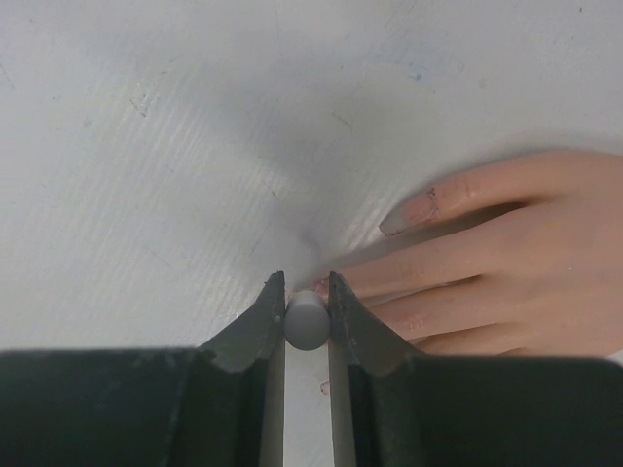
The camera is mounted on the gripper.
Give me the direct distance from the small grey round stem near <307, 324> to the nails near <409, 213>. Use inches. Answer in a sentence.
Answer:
Measured point to point, the small grey round stem near <307, 324> and the nails near <409, 213> are 2.8in apart.
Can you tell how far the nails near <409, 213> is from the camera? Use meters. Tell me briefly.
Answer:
The nails near <409, 213> sits 0.162m from the camera.
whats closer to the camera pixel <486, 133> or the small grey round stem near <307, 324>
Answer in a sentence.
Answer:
Between pixel <486, 133> and the small grey round stem near <307, 324>, the one more in the foreground is the small grey round stem near <307, 324>.
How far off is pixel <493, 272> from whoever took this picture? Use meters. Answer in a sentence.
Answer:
From where the picture was taken, pixel <493, 272> is about 0.143m away.
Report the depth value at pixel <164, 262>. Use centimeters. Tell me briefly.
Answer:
The estimated depth of pixel <164, 262> from the camera is 17.2cm.
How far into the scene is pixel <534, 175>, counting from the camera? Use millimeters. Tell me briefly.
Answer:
Pixel <534, 175> is at a depth of 147mm.
